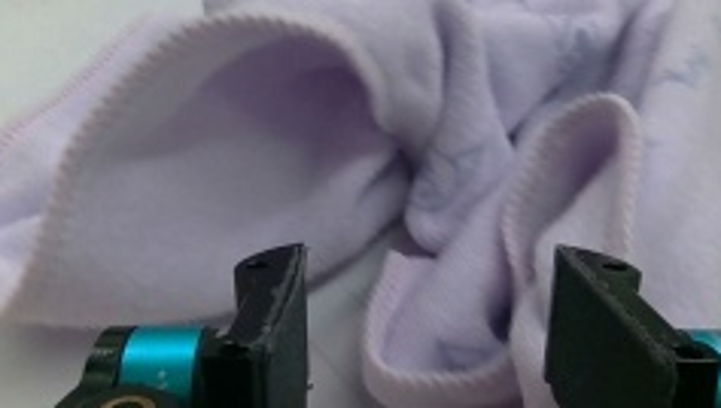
> What's the distance to the spot at column 123, row 190 from the camera position in cm? Just the number.
14.3
> How far does the camera sit from the spot at column 409, row 372 in cm? Just the number.
14.1
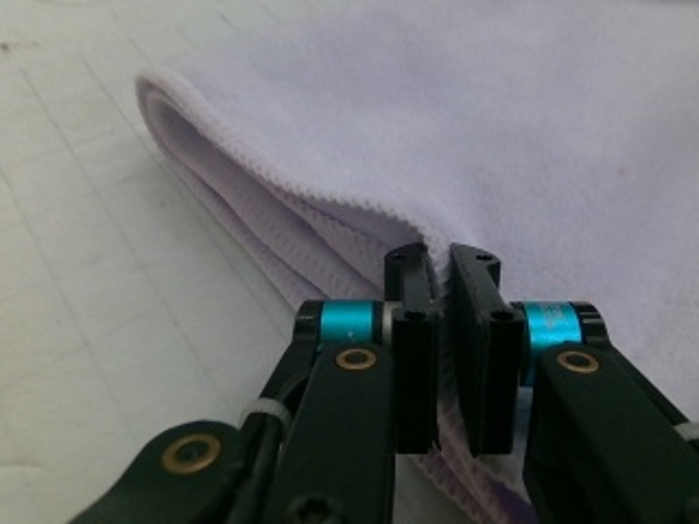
> What's the distance to the spot at column 202, row 265 from the camera position in cm? Just the number.
13.7
> How far does the camera sit from the spot at column 335, row 167 in cm? Just the number.
13.3
